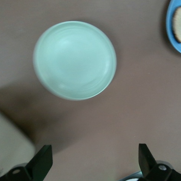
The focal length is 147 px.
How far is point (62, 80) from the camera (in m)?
0.396
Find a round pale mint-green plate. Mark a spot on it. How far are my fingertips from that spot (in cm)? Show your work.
Where the fingertips would meet: at (96, 147), depth ~ 16.4 cm
Round pale mint-green plate: at (74, 60), depth ~ 38.1 cm
Ahead = object depth - fingertip depth = 38.1 - 16.4 = 21.7 cm
Right of the fingertips ~ -7.0 cm
Down from the fingertips ~ -14.5 cm
Distance = sqrt(ahead**2 + right**2 + down**2) = sqrt(21.7**2 + (-7.0)**2 + (-14.5)**2) = 27.0 cm
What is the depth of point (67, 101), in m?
0.433
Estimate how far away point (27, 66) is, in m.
0.379
